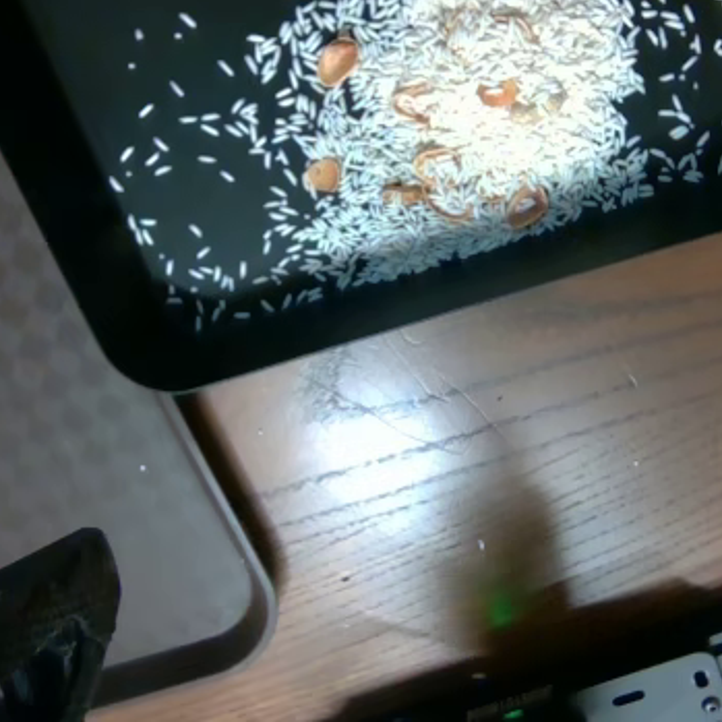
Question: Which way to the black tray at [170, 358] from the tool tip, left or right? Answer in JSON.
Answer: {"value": "left"}

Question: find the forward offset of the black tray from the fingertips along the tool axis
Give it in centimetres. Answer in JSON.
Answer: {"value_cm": 16.8}

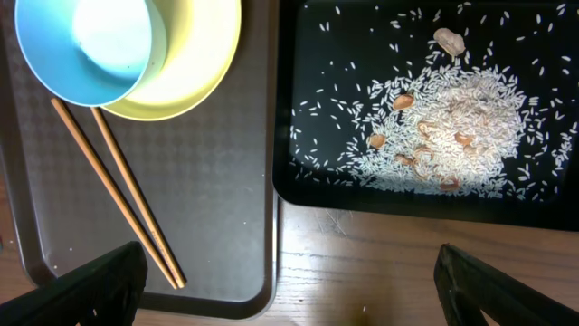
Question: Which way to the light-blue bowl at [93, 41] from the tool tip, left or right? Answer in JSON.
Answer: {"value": "left"}

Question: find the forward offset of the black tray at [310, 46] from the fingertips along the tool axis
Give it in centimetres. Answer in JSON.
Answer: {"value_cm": 21.0}

